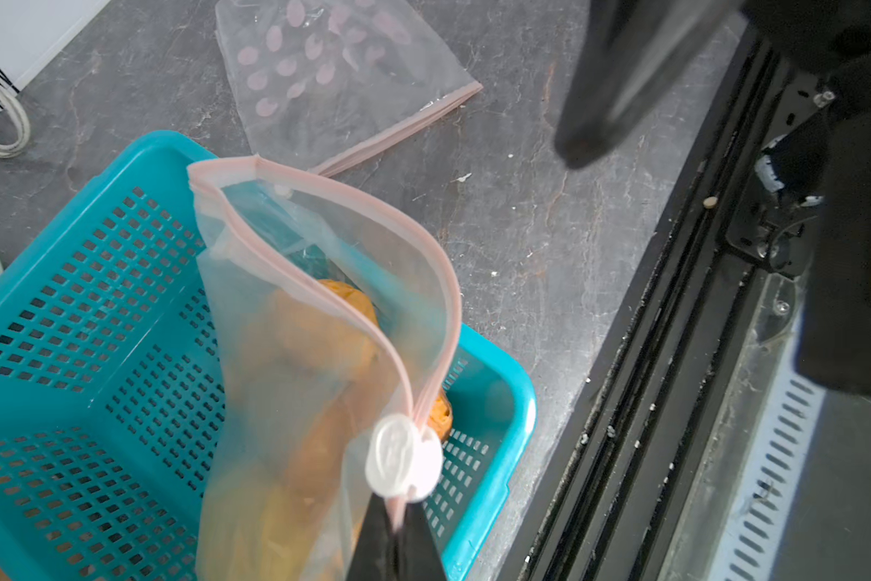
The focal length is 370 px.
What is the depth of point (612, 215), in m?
0.365
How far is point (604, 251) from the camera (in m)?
0.357
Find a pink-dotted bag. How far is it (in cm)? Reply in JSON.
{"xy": [344, 72], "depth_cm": 42.8}
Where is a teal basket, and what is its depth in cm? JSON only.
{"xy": [60, 419], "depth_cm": 30.8}
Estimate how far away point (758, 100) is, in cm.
39.0
